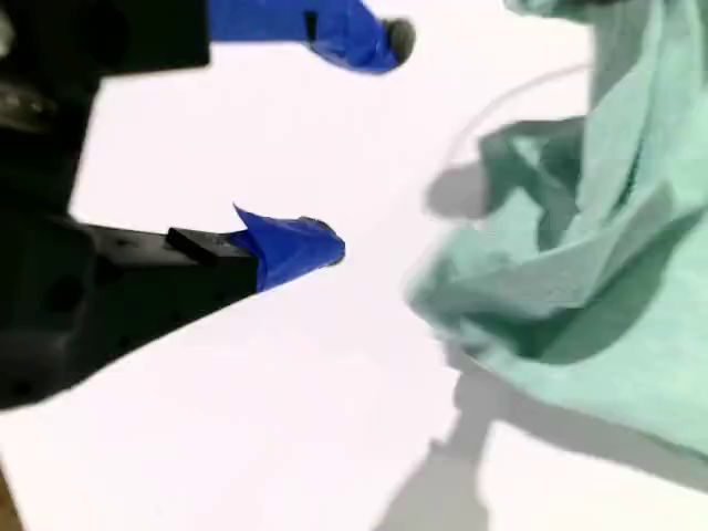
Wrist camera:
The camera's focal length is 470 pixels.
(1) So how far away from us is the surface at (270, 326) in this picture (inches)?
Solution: Around 9.7 inches.
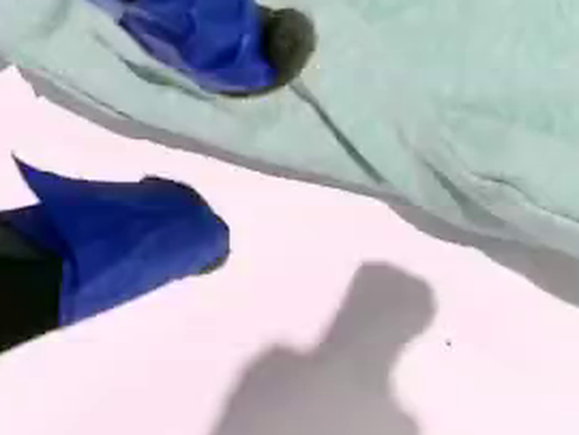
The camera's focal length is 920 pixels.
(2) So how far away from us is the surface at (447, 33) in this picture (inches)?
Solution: Around 6.4 inches.
